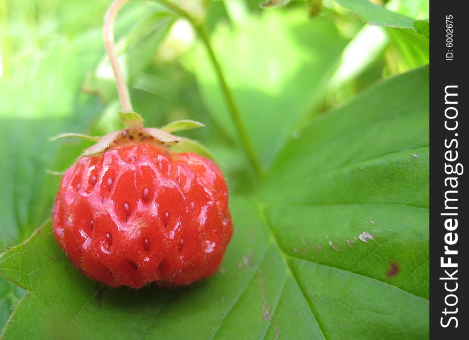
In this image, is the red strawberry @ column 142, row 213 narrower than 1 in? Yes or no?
Yes.

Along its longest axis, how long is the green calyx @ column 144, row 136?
0.5 in.

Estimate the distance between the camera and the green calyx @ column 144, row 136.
2.5 in.

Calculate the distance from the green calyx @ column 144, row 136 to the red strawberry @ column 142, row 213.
0.3 in.

